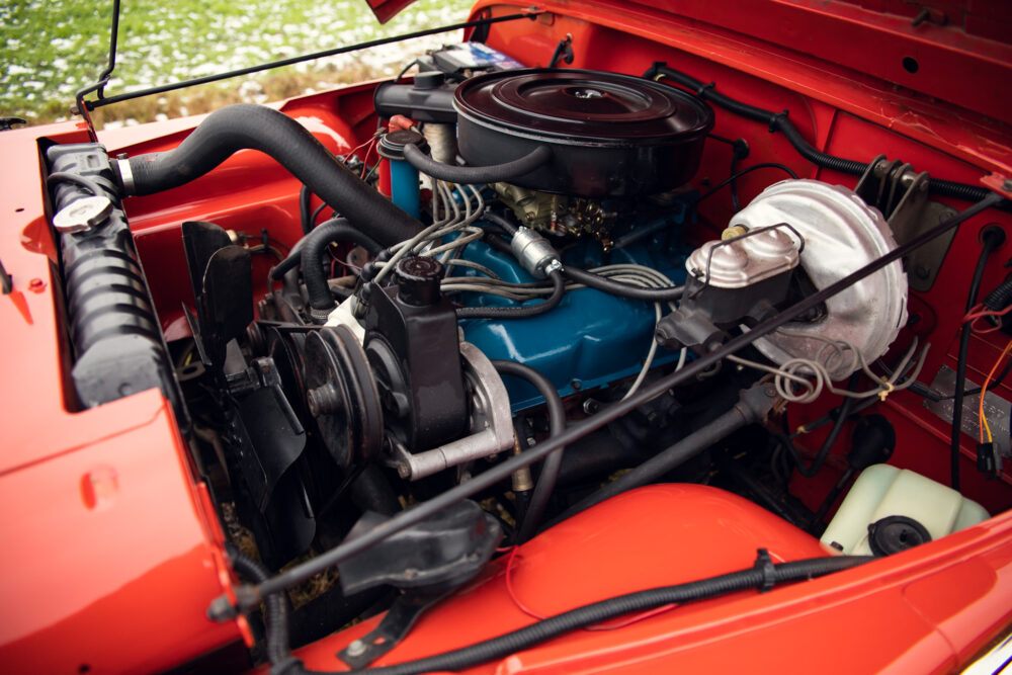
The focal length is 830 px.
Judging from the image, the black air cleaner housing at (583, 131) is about 32.2 centimetres long.
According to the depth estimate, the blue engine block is 112.8 centimetres from the camera.
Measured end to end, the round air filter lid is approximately 35.7 centimetres.
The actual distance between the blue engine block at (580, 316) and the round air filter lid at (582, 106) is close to 29.2 centimetres.
